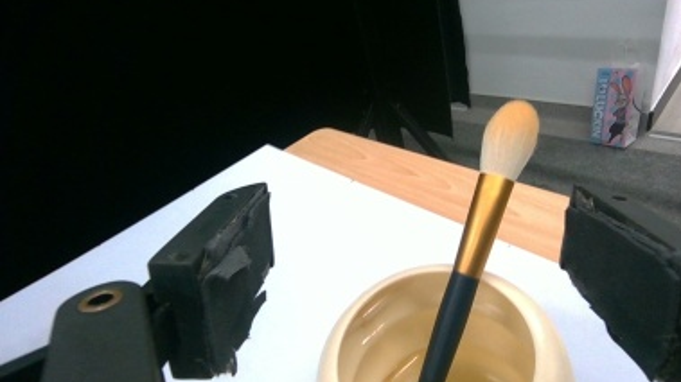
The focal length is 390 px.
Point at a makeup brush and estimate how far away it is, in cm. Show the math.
Position in the image: (509, 140)
Edge pixels: (445, 380), (519, 101)
Apparent size = sqrt((519 - 445)^2 + (380 - 101)^2) = 289 px
Physical size: about 12.5 cm
Depth = focal length * physical size / apparent size = 390 * 12.5 / 289 = 16.9 cm
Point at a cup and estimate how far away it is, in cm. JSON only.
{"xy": [511, 366], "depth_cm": 18.1}
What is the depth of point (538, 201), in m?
0.382
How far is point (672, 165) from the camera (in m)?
1.276
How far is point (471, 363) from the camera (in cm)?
19.7
